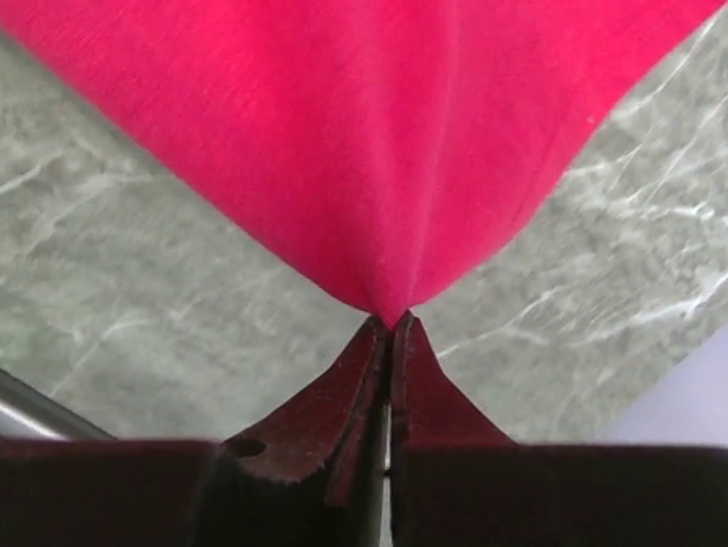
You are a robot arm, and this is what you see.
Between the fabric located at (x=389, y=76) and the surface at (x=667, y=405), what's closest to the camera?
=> the fabric located at (x=389, y=76)
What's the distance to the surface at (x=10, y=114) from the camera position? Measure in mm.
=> 172 mm
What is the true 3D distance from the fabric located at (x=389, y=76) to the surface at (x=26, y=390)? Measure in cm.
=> 15.3 cm
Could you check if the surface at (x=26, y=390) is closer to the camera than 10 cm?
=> no
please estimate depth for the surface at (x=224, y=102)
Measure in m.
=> 0.188 m
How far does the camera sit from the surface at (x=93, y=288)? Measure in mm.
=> 203 mm
